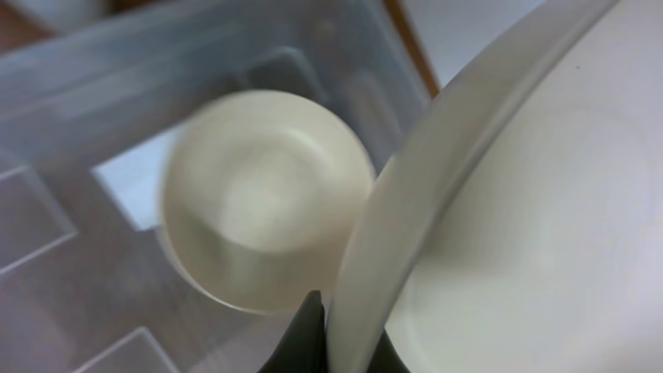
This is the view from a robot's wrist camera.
Checking the spot at pixel (x=32, y=291) against the spot at pixel (x=305, y=26), the farther from the camera turns out to be the spot at pixel (x=305, y=26).
Seen from the camera, the spot at pixel (x=20, y=197) lies at a depth of 11.1 inches.
The distance from the camera to the spot at pixel (x=228, y=214) is 13.3 inches.
The spot at pixel (x=305, y=26) lies at a distance from the spot at pixel (x=32, y=291) of about 14.7 inches.
Along the camera's viewing axis, the spot at pixel (x=335, y=190) is 13.9 inches out.
From where the picture was taken, the spot at pixel (x=197, y=194) is about 12.4 inches away.
